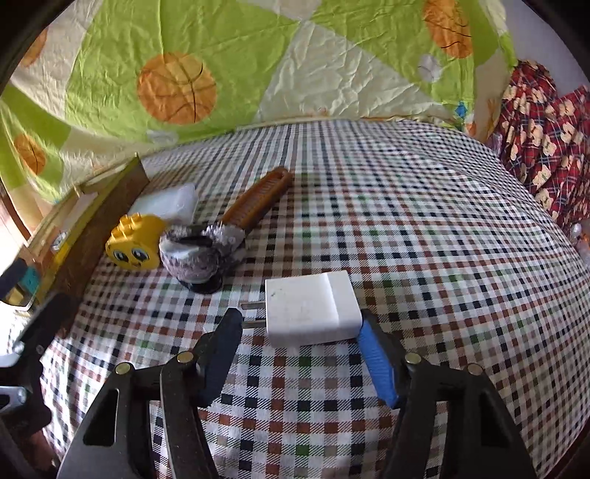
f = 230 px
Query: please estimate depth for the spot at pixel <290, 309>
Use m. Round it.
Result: Around 0.11 m.
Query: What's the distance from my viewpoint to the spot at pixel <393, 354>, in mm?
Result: 72 mm.
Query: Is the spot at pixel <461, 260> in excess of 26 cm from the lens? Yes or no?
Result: no
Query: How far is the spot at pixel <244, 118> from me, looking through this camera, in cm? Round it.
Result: Its depth is about 36 cm.
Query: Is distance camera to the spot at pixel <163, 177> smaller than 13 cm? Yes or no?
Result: no
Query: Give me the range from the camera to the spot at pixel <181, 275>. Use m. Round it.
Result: Depth: 0.14 m.
